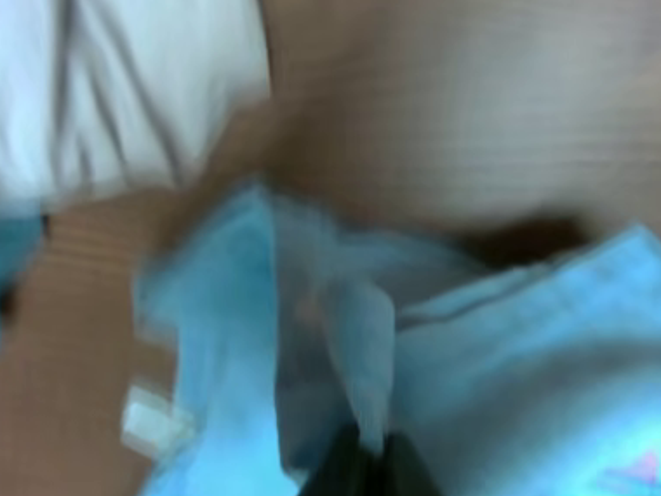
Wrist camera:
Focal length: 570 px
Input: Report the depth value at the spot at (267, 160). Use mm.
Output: I'd say 264 millimetres.
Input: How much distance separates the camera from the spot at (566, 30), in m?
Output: Somewhere near 0.234 metres.
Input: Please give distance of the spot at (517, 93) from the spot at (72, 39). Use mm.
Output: Close to 181 millimetres.
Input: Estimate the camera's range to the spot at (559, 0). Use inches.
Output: It's roughly 9.1 inches from the lens.
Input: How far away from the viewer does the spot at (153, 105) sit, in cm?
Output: Approximately 24.3 centimetres.
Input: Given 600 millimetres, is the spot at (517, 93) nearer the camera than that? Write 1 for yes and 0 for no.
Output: 1
